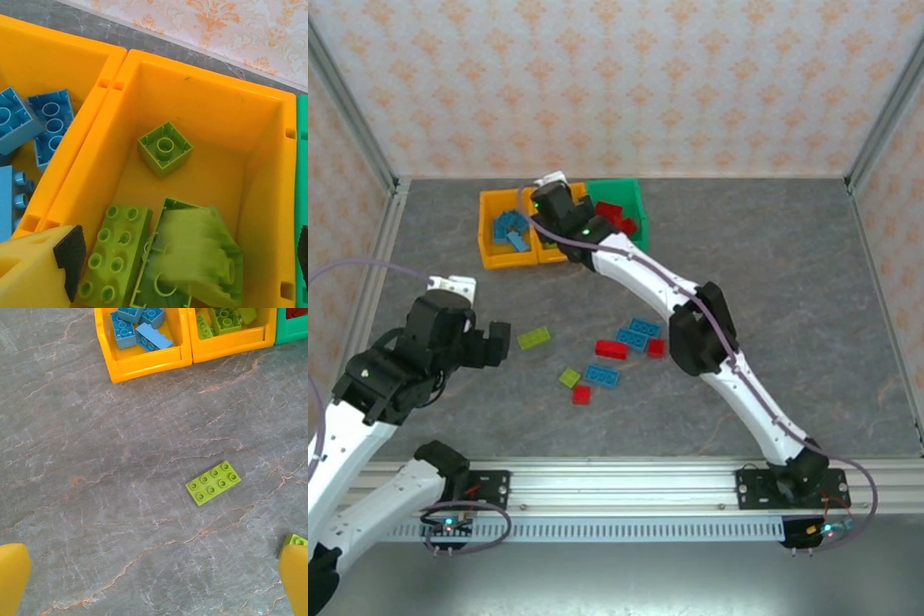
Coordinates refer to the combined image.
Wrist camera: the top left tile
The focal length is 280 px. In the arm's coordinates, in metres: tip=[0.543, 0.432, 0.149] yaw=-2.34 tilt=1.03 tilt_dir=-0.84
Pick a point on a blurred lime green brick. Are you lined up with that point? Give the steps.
Blurred lime green brick: at (191, 254)
Going straight down, the gripper lands at: (174, 268)
Error right in the picture ≈ 0.010 m
Error up in the picture ≈ 0.008 m
Picture right, in the arm's axes = (cos(yaw), sin(yaw)) = (cos(-2.34), sin(-2.34)) = (-0.696, -0.718)
Picture up, in the arm's axes = (-sin(yaw), cos(yaw)) = (0.718, -0.696)
Move = error right × picture right + error up × picture up = 0.010 × (-0.696, -0.718) + 0.008 × (0.718, -0.696) = (-0.001, -0.013) m
Target = tip + move = (0.543, 0.432) + (-0.001, -0.013) = (0.542, 0.419) m
Distance to move = √((-0.001)² + (-0.013)²) = 0.013 m
Lined up (within 0.02 m)? 0.013 < 0.02, so yes
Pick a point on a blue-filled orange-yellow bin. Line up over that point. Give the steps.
Blue-filled orange-yellow bin: at (1, 42)
Going straight down, the gripper lands at: (174, 268)
Error right in the picture ≈ -0.130 m
Error up in the picture ≈ 0.140 m
Picture right, in the arm's axes = (cos(yaw), sin(yaw)) = (cos(-2.34), sin(-2.34)) = (-0.696, -0.718)
Picture up, in the arm's axes = (-sin(yaw), cos(yaw)) = (0.718, -0.696)
Move = error right × picture right + error up × picture up = -0.130 × (-0.696, -0.718) + 0.140 × (0.718, -0.696) = (0.191, -0.004) m
Target = tip + move = (0.543, 0.432) + (0.191, -0.004) = (0.734, 0.428) m
Distance to move = √(0.191² + (-0.004)²) = 0.191 m
Lined up before moving (within 0.02 m)? 0.191 ≥ 0.02, so no
